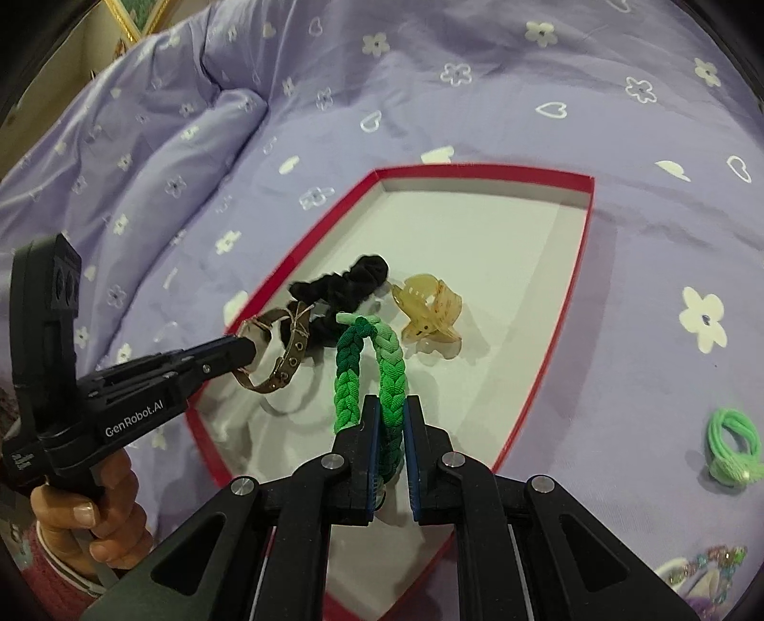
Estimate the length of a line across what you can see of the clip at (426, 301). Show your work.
Actual size ≈ 3.3 cm
Opposite edges: (426, 273), (427, 336)
Size in pixels = √((427 - 426)² + (336 - 273)²) = 63 px
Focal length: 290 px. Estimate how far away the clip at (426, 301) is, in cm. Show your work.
Distance from the camera = focal length × actual size / size in pixels = 290 × 3.3 / 63 = 15.2 cm
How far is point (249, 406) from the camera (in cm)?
19.2
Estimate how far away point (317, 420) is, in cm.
16.5
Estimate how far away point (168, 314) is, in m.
0.321
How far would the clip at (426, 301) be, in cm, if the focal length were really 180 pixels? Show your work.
Distance from the camera = focal length × actual size / size in pixels = 180 × 3.3 / 63 = 9.4 cm
